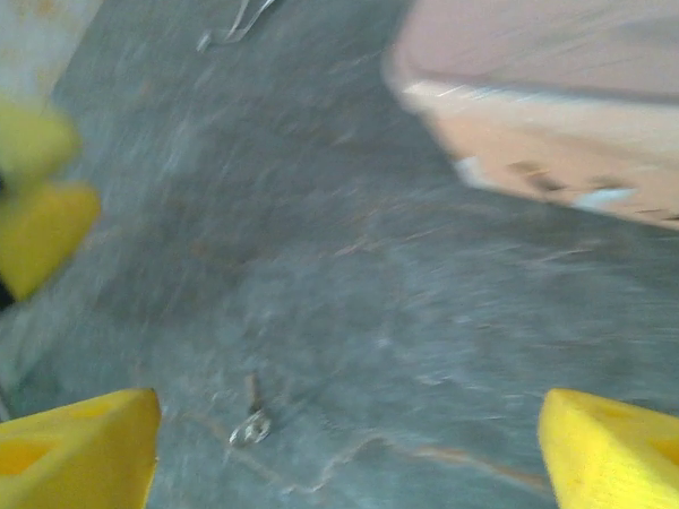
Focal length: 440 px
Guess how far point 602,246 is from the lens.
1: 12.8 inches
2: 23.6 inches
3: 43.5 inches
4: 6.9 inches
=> 4: 6.9 inches
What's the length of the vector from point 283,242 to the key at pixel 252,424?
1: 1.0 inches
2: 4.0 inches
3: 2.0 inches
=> 2: 4.0 inches
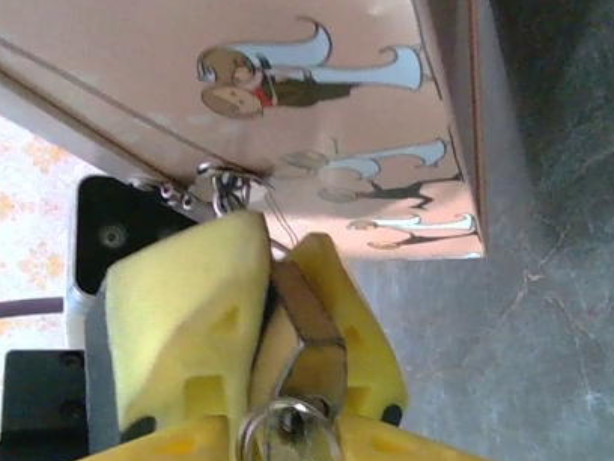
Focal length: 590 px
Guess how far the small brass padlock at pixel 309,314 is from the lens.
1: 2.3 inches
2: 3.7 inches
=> 2: 3.7 inches
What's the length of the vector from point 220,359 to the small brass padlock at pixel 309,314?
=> 0.7 inches.
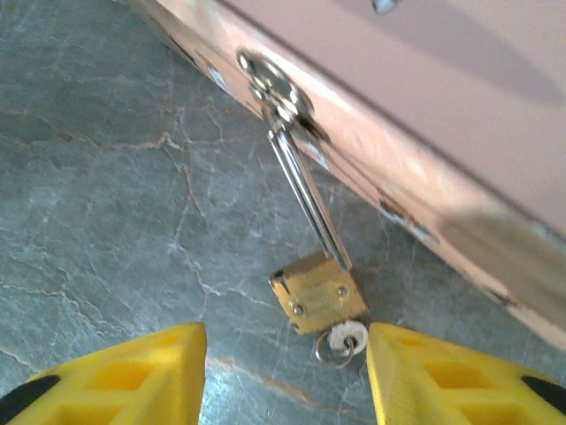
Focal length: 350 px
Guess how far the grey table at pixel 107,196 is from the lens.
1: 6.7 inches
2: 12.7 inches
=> 1: 6.7 inches
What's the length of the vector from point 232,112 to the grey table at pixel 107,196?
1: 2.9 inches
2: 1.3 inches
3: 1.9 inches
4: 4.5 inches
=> 1: 2.9 inches
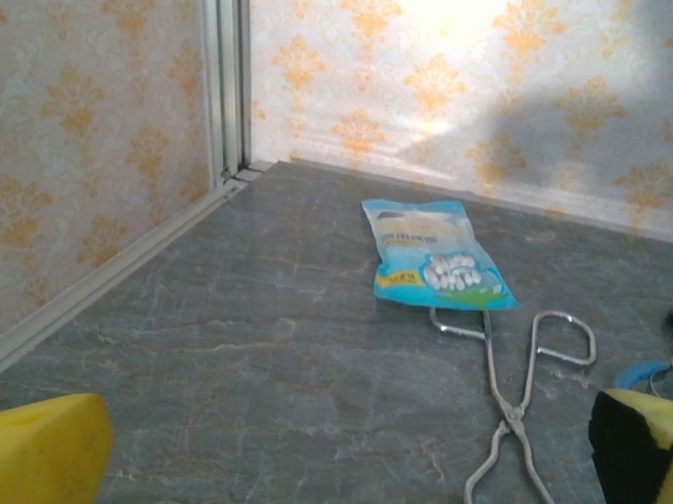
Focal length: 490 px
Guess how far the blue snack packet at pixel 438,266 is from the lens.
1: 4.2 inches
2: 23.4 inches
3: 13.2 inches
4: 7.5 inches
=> 3: 13.2 inches
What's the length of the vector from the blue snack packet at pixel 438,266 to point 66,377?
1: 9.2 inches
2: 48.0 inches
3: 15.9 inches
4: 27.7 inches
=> 1: 9.2 inches
